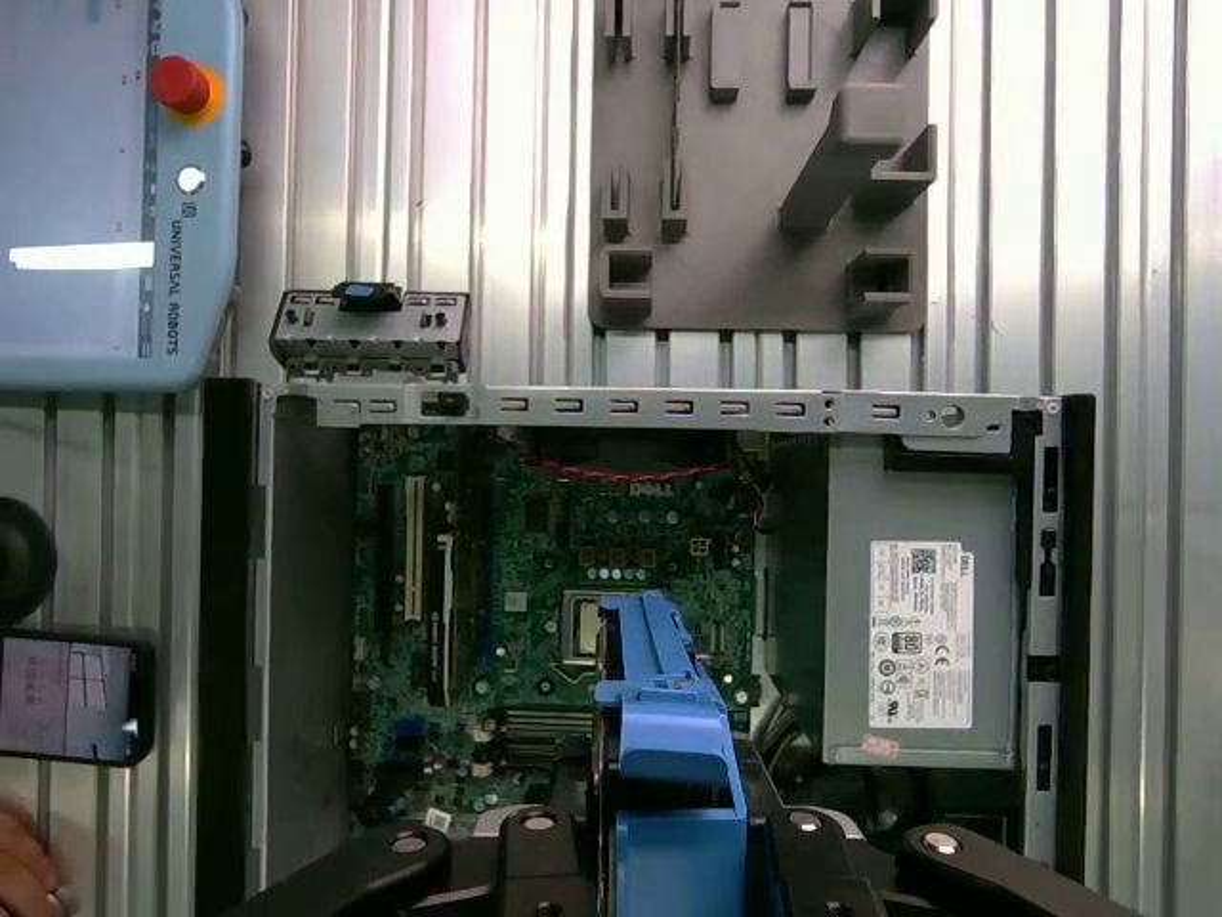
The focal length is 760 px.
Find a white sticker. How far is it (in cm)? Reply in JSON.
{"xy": [917, 612], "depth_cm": 31.2}
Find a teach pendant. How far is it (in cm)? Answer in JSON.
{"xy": [115, 191], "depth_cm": 45.1}
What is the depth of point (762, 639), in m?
0.460
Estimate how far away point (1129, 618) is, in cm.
46.4
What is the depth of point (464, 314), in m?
0.349
